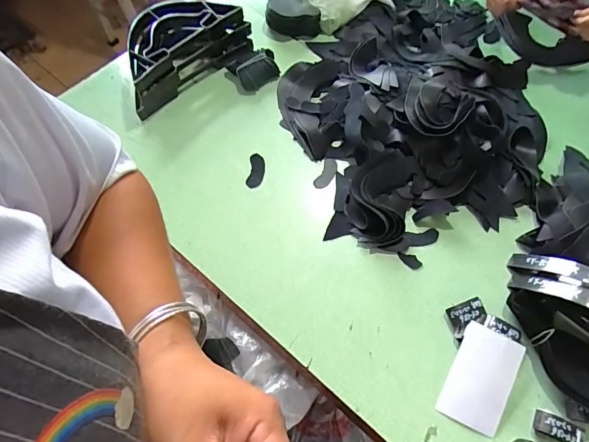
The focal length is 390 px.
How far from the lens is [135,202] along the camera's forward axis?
1.083ft

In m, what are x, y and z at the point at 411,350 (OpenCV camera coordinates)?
(0.202, 0.224, 0.657)

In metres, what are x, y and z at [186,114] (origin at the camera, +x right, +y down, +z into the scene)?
(-0.215, -0.214, 0.806)

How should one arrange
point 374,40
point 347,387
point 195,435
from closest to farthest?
point 195,435 → point 347,387 → point 374,40

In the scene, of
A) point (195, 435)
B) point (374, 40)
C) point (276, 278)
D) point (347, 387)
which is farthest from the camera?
point (374, 40)

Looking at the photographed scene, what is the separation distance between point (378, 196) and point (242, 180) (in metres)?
0.267

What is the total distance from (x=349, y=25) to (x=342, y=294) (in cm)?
60.5

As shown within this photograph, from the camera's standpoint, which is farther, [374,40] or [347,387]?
[374,40]

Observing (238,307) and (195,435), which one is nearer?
(195,435)

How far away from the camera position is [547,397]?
0.612 metres

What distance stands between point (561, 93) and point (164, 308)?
1.005m

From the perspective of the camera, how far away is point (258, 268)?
2.330ft

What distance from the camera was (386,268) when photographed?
710mm

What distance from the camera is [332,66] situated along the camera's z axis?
844 mm

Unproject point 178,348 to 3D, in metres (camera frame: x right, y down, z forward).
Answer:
(-0.073, 0.081, 0.256)

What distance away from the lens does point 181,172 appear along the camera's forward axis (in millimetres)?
767

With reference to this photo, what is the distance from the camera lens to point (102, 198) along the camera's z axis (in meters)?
0.317

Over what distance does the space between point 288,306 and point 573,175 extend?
619 mm

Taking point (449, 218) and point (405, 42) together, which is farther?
point (405, 42)

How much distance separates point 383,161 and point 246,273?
334 mm

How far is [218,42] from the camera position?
2.531 feet

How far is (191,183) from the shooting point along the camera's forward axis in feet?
2.494

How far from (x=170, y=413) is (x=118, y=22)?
155.2 cm
